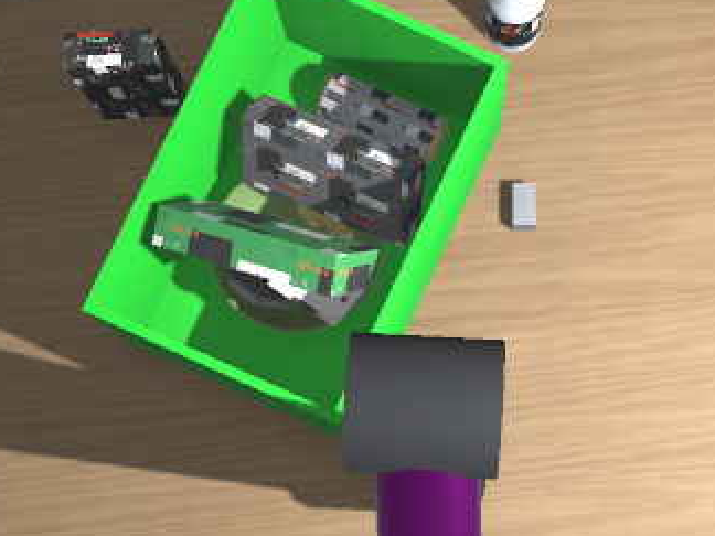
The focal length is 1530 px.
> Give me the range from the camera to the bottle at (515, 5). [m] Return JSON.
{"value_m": 1.58}
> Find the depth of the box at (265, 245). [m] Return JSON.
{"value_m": 1.42}
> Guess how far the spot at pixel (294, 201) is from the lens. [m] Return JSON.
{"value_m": 1.60}
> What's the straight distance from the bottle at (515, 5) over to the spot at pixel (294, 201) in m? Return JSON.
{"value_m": 0.30}
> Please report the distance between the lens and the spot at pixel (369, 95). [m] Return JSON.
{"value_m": 1.63}
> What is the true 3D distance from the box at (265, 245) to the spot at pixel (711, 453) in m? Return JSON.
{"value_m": 0.54}
